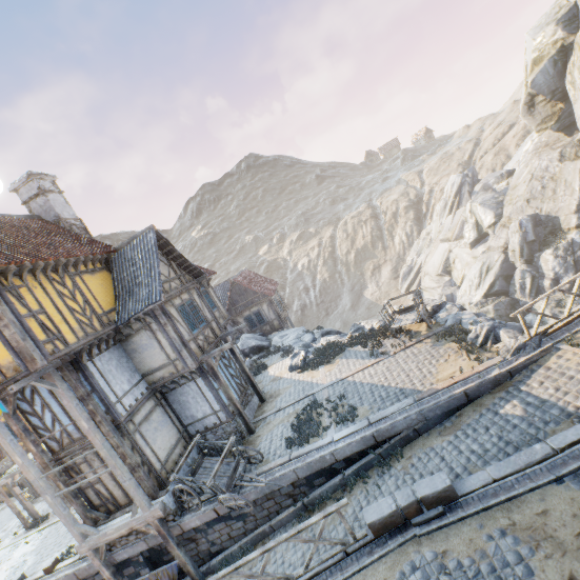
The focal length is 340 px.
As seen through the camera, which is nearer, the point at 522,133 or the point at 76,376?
the point at 76,376

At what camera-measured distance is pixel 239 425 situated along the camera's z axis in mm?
14812

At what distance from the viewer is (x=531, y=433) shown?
27.4 feet

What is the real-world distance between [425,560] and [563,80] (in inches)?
1373

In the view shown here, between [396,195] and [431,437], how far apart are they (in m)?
62.1

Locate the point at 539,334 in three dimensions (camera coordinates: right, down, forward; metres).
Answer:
(7.81, 1.40, 10.48)

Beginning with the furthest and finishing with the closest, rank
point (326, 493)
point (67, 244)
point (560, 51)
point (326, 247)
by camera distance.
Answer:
1. point (326, 247)
2. point (560, 51)
3. point (67, 244)
4. point (326, 493)

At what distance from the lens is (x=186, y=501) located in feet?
37.7

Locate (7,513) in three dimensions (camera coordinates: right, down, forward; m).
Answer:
(-18.73, 14.85, 22.05)

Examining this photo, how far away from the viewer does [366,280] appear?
176 ft

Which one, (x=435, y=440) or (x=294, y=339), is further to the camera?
(x=294, y=339)

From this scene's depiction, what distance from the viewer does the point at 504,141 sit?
165 ft

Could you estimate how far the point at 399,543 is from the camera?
22.7ft

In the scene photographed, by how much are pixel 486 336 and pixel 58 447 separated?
15959 mm

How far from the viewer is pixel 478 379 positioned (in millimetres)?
10452

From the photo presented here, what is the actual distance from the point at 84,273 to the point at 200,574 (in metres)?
11.9

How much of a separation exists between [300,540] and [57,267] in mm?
11297

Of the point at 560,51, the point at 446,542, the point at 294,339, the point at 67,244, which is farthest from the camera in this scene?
the point at 560,51

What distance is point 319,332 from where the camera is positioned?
22588mm

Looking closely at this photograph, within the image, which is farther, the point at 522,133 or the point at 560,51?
the point at 522,133

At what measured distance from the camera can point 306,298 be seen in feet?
188

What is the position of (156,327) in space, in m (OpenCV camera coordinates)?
(-5.35, 1.54, 13.49)

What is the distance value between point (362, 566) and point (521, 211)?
3338 centimetres
